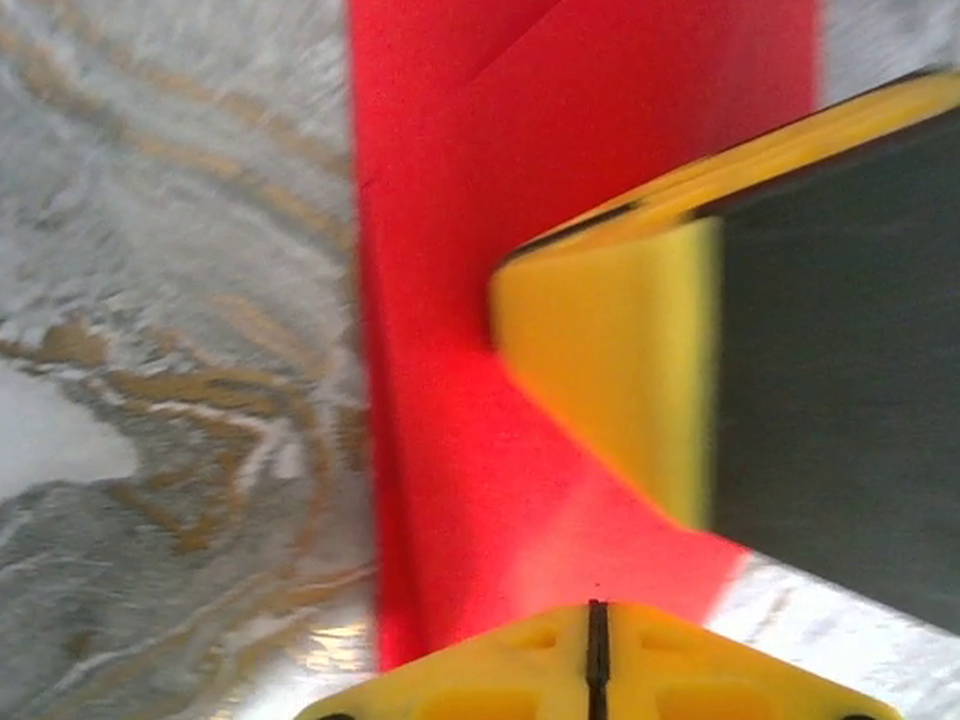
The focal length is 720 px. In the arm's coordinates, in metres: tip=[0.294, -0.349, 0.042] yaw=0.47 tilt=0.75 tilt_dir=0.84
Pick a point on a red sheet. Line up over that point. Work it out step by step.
Red sheet: at (538, 72)
Where the gripper would land: (488, 572)
Gap right in the picture ≈ 0.009 m
Gap up in the picture ≈ 0.074 m
Picture right, in the arm's axes = (cos(yaw), sin(yaw)) = (cos(0.47), sin(0.47)) = (0.892, 0.453)
Picture up, in the arm's axes = (-sin(yaw), cos(yaw)) = (-0.453, 0.892)
Move = gap right × picture right + gap up × picture up = 0.009 × (0.892, 0.453) + 0.074 × (-0.453, 0.892) = (-0.025, 0.070) m
Target = tip + move = (0.294, -0.349) + (-0.025, 0.070) = (0.269, -0.279) m
Distance to move = √((-0.025)² + 0.070²) = 0.074 m
Already lined up (within 0.02 m)? 0.074 ≥ 0.02, so no
